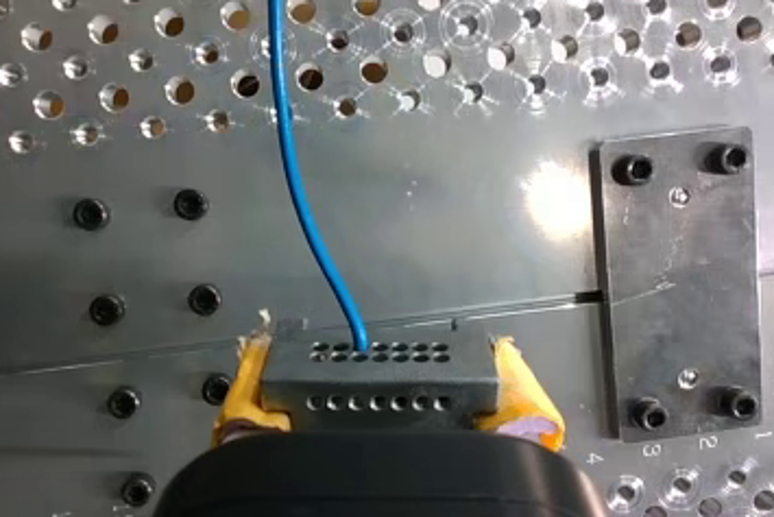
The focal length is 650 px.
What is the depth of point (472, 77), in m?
0.207
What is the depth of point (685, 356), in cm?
21.7
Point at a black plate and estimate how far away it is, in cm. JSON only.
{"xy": [676, 282], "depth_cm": 21.4}
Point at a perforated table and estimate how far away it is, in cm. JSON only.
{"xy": [35, 278], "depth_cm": 20.8}
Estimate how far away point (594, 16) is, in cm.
20.6
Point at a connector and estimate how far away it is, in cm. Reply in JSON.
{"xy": [378, 371], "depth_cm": 11.3}
